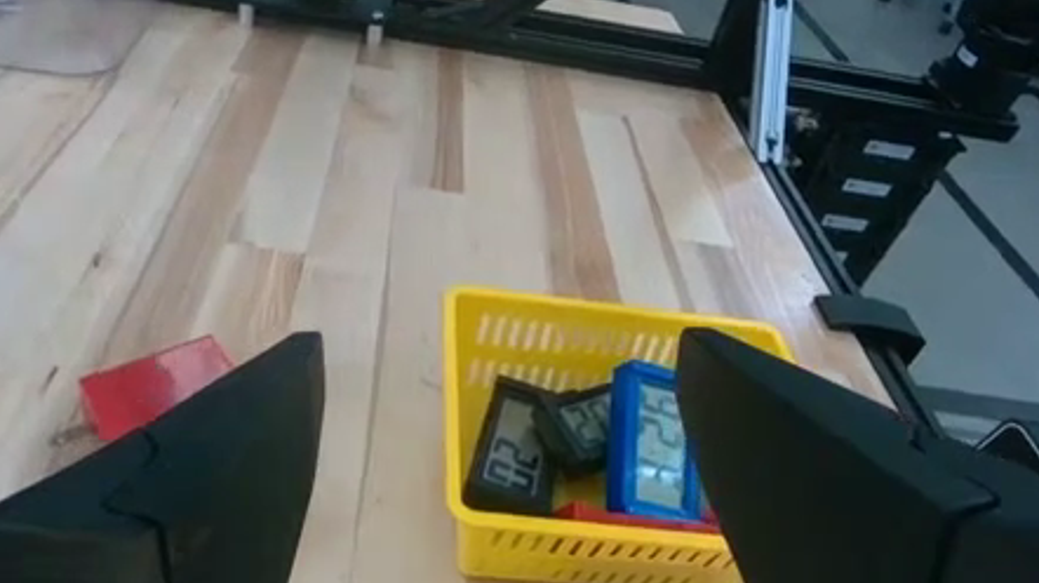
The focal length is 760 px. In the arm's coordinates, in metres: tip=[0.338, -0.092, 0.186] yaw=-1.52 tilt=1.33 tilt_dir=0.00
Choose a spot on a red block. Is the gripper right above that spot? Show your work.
Red block: pixel (132, 391)
Where the gripper would land: below the picture
Error right in the picture: about -0.104 m
Error up in the picture: about 0.131 m
Picture right, in the arm's axes = (cos(yaw), sin(yaw)) = (cos(-1.52), sin(-1.52)) = (0.051, -0.999)
Picture up, in the arm's axes = (-sin(yaw), cos(yaw)) = (0.999, 0.051)
Move = error right * picture right + error up * picture up = -0.104 * (0.051, -0.999) + 0.131 * (0.999, 0.051) = (0.126, 0.111) m
New position = tip + move = (0.338, -0.092) + (0.126, 0.111) = (0.464, 0.019) m
Length of the move = sqrt(0.126^2 + 0.111^2) = 0.168 m
Lined up (within 0.02 m)? 0.168 >= 0.02, so no
